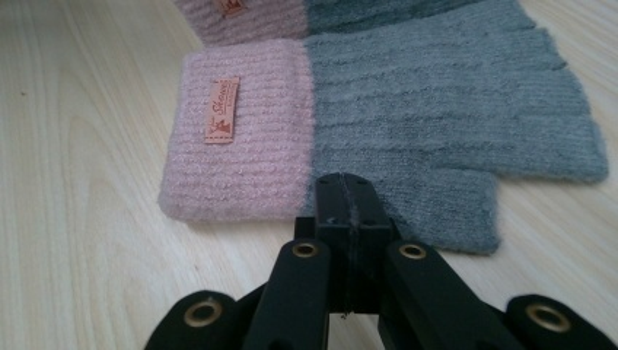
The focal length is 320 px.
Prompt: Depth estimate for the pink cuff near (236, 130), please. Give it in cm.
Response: Around 12.5cm.

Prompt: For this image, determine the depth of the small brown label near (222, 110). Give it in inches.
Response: Around 5.1in.

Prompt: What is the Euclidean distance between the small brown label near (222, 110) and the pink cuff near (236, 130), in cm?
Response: Around 1.2cm.

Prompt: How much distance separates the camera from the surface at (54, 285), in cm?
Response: Around 12.0cm.

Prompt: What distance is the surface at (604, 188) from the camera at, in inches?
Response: Around 4.3in.

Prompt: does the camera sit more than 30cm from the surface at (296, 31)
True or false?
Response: False.

